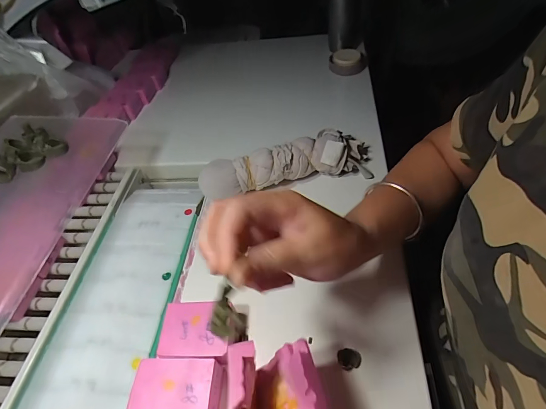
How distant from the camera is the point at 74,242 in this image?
1.487ft

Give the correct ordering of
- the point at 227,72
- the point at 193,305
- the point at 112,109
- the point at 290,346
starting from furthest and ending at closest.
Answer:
the point at 227,72, the point at 112,109, the point at 193,305, the point at 290,346

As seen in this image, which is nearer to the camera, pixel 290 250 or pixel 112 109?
pixel 290 250

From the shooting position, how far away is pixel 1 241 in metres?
0.43

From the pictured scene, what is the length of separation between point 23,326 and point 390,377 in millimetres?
404

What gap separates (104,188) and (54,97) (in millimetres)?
181

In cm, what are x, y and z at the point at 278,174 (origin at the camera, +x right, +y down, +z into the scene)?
(0.8, -4.1, 43.1)

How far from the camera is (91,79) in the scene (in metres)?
0.64

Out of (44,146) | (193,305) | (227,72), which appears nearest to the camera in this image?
(193,305)

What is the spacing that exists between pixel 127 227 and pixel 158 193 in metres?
0.07

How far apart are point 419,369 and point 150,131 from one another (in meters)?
0.55

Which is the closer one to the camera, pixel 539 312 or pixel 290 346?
pixel 539 312

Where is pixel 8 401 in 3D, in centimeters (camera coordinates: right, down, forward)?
(-25.8, 19.3, 32.7)

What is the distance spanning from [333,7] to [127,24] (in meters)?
0.48

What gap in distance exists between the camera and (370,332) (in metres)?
0.33

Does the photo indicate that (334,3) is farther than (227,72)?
No

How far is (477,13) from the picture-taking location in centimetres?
84.9

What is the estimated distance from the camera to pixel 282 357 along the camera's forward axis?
27.3cm

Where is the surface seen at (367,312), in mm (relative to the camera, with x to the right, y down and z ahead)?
(99, 113, 336)

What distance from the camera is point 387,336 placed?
32.3 centimetres

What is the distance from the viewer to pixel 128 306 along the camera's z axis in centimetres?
37.0

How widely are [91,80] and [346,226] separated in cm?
62.6

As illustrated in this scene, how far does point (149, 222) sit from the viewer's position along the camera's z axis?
43.9cm
